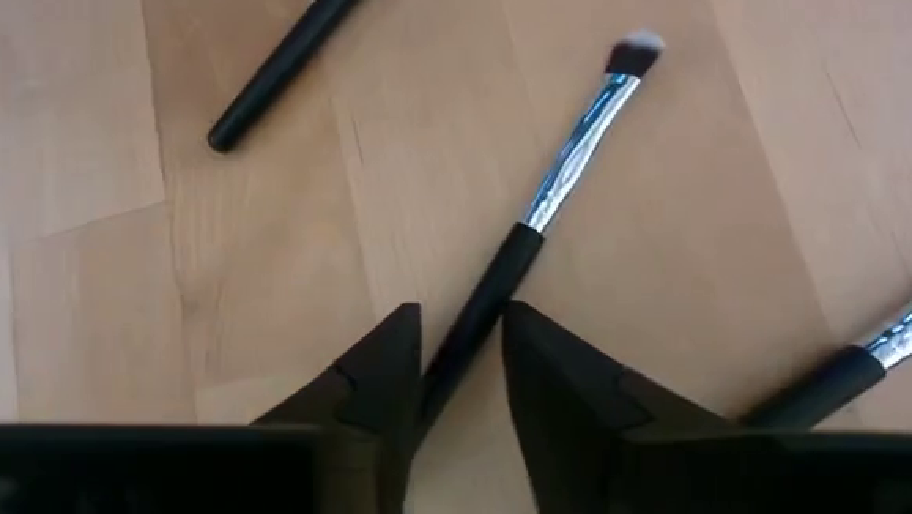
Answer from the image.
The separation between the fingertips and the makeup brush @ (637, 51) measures 7.5 centimeters.
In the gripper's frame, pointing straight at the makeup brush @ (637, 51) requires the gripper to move up.
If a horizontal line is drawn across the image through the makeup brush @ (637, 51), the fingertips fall below it.
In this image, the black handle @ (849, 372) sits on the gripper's right.
